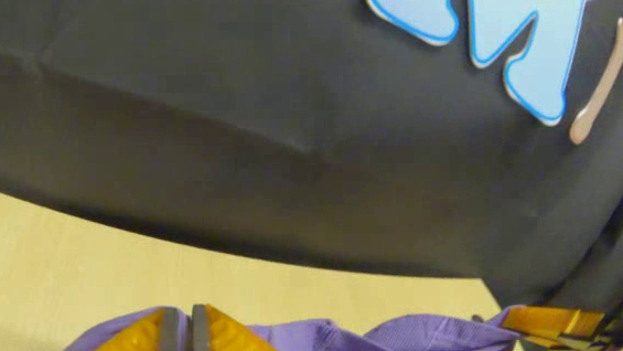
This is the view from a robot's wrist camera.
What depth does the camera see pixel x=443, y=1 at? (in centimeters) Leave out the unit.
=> 34.2
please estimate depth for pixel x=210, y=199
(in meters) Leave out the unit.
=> 0.404
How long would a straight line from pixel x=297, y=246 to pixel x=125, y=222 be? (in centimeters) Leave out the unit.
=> 23.9
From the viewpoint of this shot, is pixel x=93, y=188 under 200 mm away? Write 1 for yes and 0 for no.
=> 0
